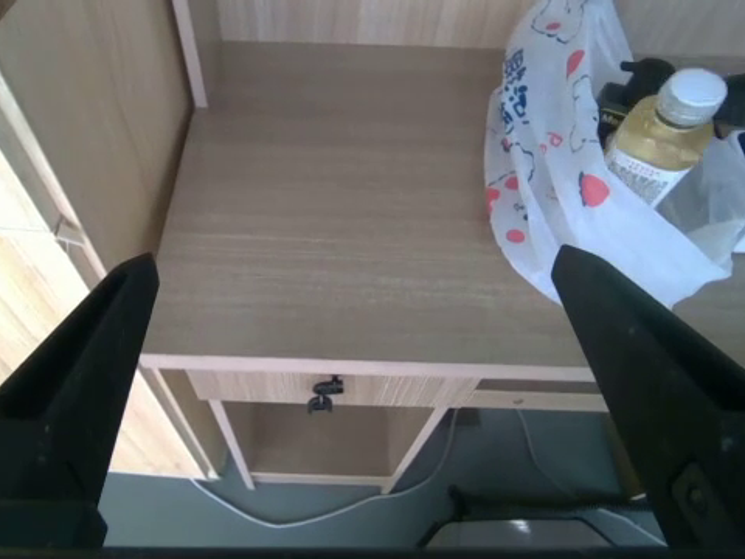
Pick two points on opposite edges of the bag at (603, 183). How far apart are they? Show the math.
Physical span ≈ 28.1 cm
Edge pixels: (504, 65), (694, 291)
Apparent span = √((694 - 504)² + (291 - 65)²) = 295 px
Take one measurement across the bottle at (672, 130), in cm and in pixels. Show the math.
Physical span ≈ 6.4 cm
Edge pixels: (642, 101), (700, 157)
Apparent span = √((700 - 642)² + (157 - 101)²) = 81 px
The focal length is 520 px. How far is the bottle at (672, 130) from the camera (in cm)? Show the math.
Distance = focal length · physical span / apparent span = 520 · 6.4 / 81 = 41.1 cm
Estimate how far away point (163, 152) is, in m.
0.547
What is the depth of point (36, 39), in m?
0.313
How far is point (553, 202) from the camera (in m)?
0.448
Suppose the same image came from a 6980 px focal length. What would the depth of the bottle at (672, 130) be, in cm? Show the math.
Distance = focal length · physical span / apparent span = 6980 · 6.4 / 81 = 551.5 cm
